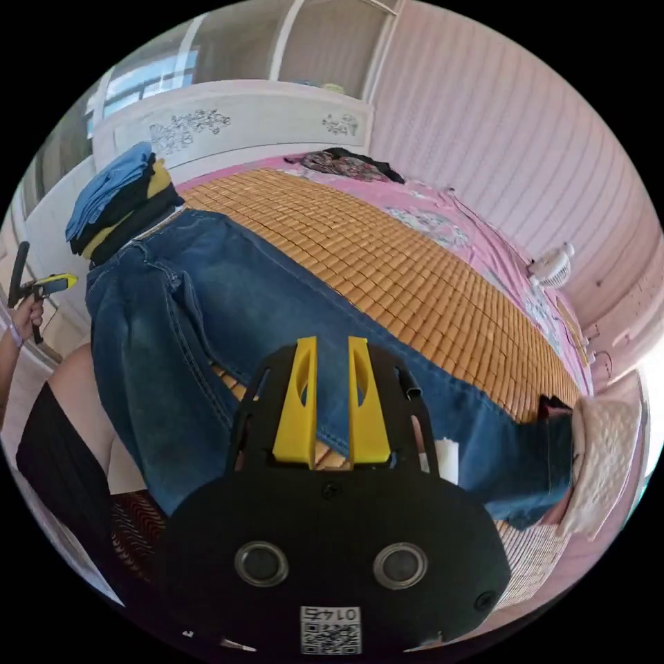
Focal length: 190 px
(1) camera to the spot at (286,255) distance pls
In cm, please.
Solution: The depth is 38.0 cm.
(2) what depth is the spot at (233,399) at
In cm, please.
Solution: Close to 22.0 cm.
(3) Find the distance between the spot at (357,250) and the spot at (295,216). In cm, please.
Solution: Close to 21.5 cm.
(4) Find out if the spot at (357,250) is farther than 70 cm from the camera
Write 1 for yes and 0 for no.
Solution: 0
